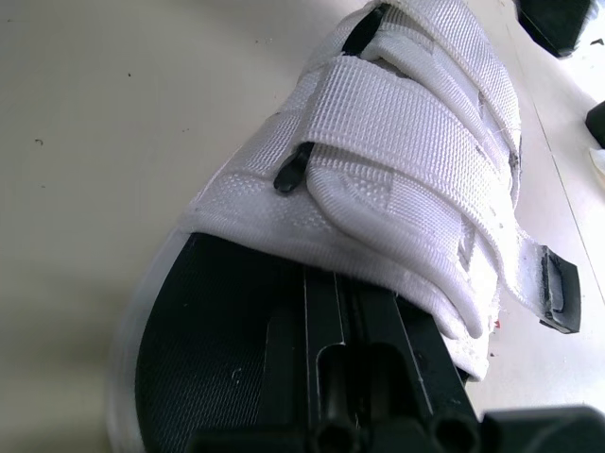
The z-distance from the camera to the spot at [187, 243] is 9 cm.
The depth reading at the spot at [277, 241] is 7 cm.
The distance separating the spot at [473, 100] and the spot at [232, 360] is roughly 9 cm.
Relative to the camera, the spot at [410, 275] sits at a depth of 7 cm.
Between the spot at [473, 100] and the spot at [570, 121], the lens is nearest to the spot at [473, 100].
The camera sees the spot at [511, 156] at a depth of 10 cm.
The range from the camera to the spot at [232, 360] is 8 cm.
